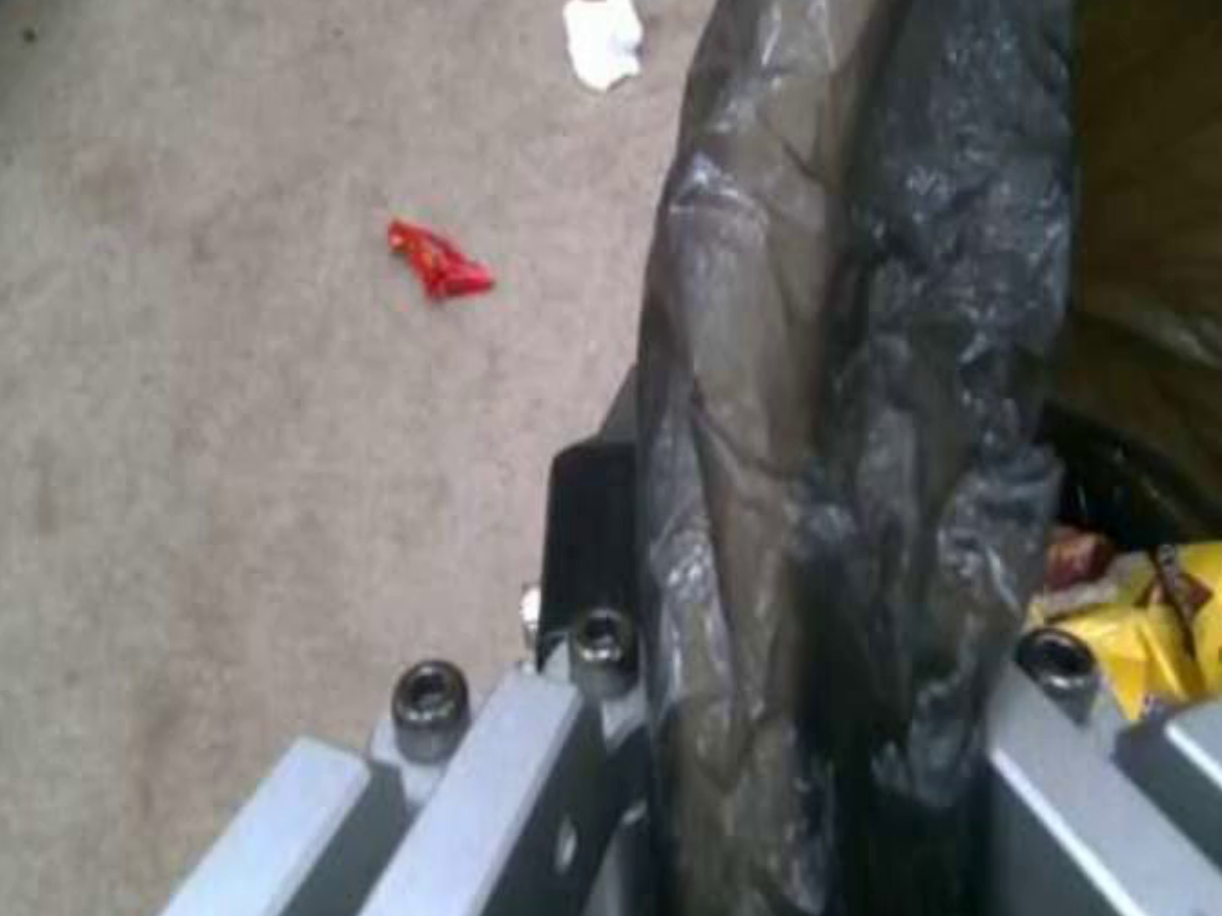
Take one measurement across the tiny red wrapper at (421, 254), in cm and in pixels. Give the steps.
Physical span ≈ 8.1 cm
Edges: (386, 229), (477, 296)
Span in pixels = √((477 - 386)² + (296 - 229)²) = 113 px
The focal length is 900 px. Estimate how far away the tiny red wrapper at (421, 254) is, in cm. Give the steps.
Depth = focal length · physical span / span in pixels = 900 · 8.1 / 113 = 64.5 cm
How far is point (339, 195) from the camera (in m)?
0.70
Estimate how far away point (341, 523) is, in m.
0.57
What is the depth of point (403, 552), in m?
0.56
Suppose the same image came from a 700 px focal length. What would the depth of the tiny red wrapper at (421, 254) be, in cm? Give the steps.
Depth = focal length · physical span / span in pixels = 700 · 8.1 / 113 = 50.2 cm
